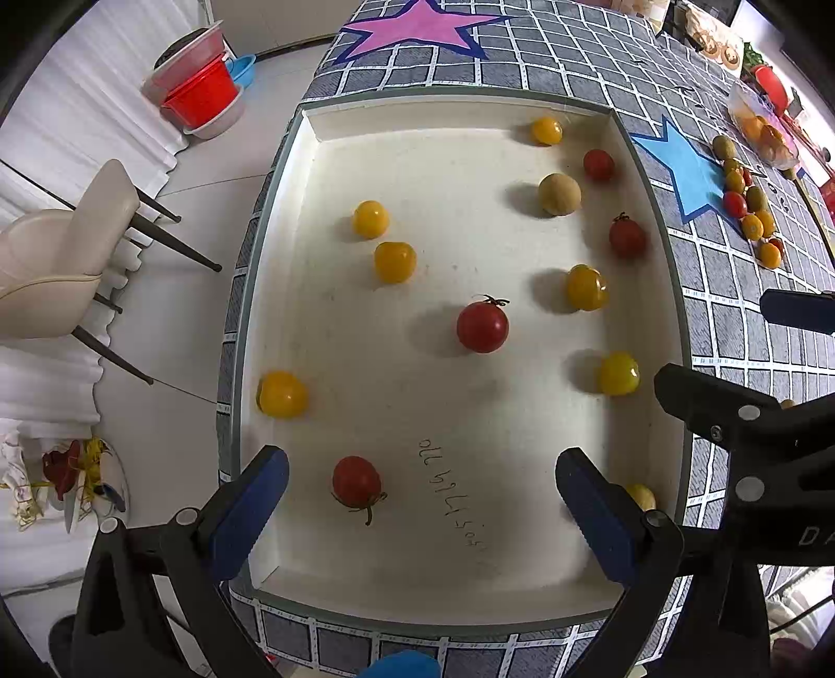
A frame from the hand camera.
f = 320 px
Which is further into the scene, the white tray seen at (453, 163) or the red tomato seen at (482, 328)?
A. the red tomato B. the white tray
B
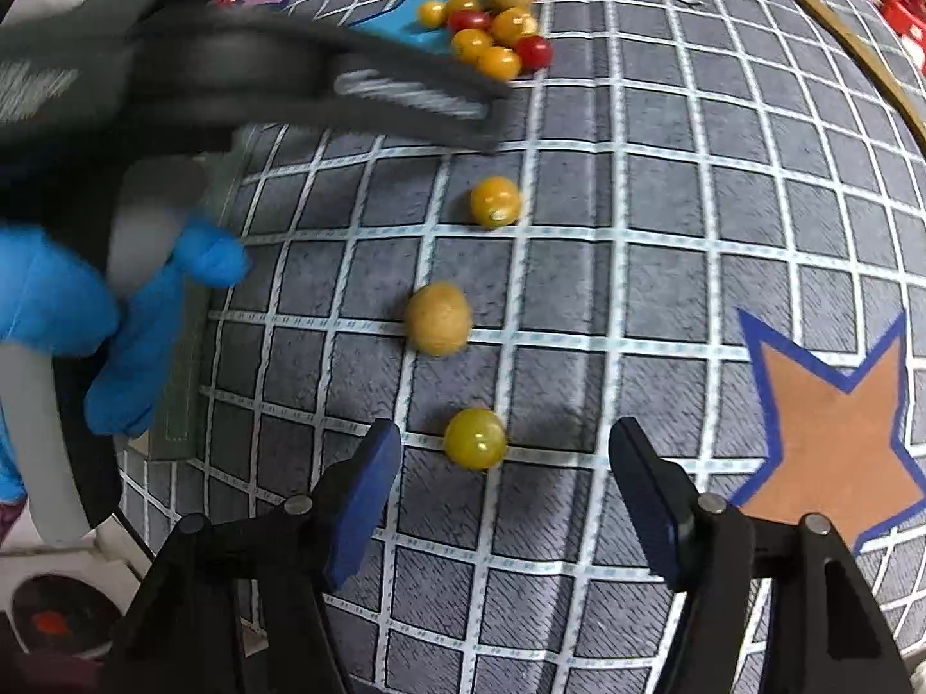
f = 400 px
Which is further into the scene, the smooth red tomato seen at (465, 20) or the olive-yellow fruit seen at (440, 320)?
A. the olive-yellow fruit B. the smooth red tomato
B
